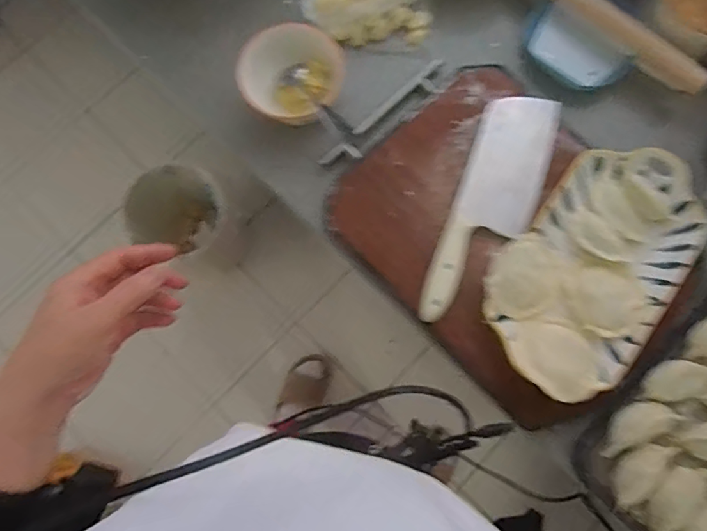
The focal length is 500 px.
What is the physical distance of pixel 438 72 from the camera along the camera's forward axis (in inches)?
24.15

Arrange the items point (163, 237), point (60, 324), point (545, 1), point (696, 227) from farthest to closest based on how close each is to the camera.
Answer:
1. point (163, 237)
2. point (545, 1)
3. point (696, 227)
4. point (60, 324)

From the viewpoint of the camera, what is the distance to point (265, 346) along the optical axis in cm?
133.5

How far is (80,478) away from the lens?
363mm

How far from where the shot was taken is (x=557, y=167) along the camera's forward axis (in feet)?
1.842

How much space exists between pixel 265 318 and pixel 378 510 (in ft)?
3.397

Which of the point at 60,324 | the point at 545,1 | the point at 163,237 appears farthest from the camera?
the point at 163,237

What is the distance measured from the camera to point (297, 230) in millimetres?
1336

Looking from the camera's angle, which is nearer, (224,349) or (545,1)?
(545,1)

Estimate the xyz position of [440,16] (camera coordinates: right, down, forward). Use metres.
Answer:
(0.118, -0.338, 0.670)

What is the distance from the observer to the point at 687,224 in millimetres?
523

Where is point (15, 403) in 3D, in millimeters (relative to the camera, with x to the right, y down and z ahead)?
(-218, 89, 339)

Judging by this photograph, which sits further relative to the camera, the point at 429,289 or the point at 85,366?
the point at 429,289

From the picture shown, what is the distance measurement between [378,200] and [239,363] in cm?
86.0

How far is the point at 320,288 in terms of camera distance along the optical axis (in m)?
1.358

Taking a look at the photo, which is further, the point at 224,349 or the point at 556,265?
the point at 224,349

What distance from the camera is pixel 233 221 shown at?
4.183ft

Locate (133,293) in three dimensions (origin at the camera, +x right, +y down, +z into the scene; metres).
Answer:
(-0.156, 0.020, 0.368)

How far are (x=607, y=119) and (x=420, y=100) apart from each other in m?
0.252

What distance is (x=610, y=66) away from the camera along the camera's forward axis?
0.597 meters

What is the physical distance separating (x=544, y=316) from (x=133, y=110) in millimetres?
1634

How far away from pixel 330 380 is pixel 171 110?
1122 millimetres

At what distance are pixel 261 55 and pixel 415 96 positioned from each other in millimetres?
186
